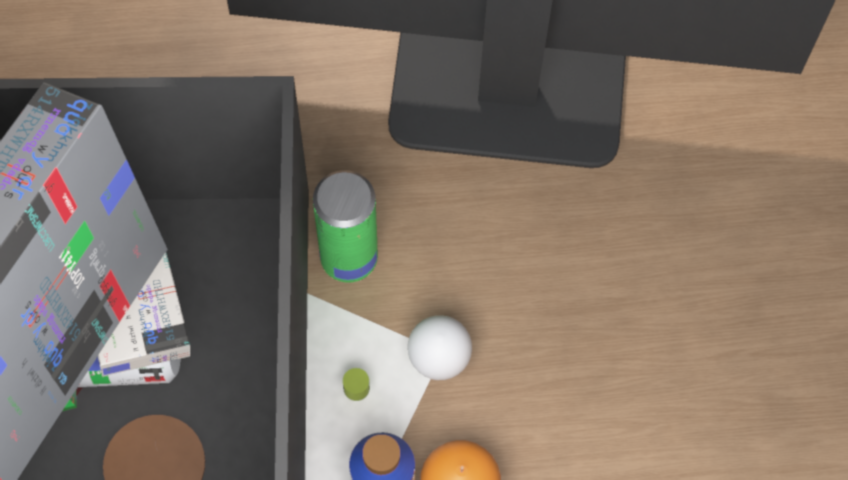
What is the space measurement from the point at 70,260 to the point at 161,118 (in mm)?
194

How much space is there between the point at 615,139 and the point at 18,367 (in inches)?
24.10

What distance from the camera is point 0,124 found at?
133.5 cm

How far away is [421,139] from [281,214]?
0.962ft

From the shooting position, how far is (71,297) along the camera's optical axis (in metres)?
1.20

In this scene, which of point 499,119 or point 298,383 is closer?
point 298,383

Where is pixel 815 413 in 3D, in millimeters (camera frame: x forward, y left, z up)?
(1408, -346, -153)

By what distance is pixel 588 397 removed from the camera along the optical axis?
1.41 m

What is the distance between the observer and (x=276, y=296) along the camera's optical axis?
4.732 feet

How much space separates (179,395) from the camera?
55.30 inches

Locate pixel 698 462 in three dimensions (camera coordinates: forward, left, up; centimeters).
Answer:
(138.9, -24.0, -19.4)

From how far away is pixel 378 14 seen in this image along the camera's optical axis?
144.3 centimetres

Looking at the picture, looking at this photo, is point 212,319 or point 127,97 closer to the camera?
point 127,97

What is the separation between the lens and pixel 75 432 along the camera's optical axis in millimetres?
1390

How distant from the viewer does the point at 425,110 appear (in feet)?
4.96

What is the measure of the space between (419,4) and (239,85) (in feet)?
0.71

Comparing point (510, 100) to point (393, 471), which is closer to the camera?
point (393, 471)
